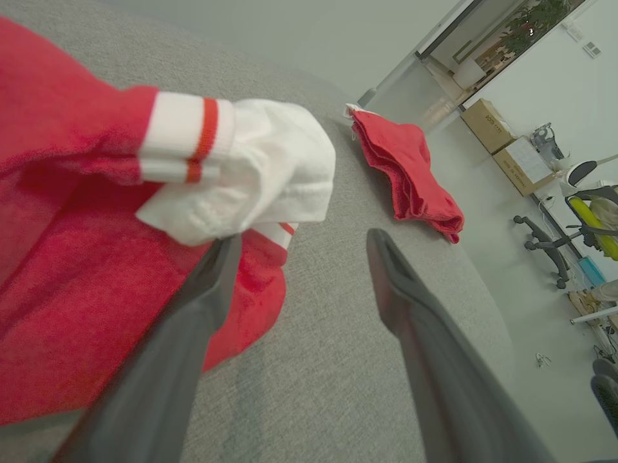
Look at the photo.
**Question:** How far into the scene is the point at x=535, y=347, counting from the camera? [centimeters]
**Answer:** Looks like 140.3 cm.

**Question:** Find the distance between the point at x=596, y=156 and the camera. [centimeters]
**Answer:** Around 248.9 cm.

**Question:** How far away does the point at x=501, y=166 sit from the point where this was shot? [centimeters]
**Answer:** It's roughly 280.2 cm from the lens.

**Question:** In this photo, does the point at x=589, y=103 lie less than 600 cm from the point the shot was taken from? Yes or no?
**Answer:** yes

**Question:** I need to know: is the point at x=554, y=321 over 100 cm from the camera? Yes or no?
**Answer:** yes

